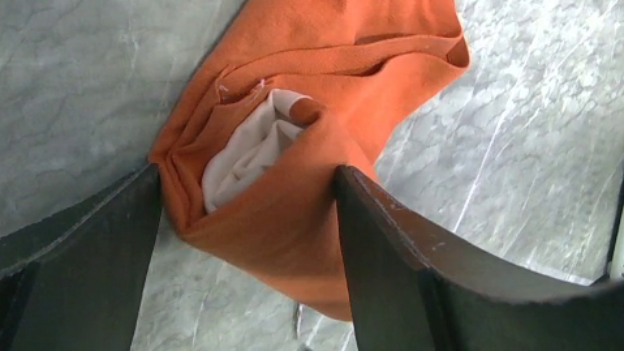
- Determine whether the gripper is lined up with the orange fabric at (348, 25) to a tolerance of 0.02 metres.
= no
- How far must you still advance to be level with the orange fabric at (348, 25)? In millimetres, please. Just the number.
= 48
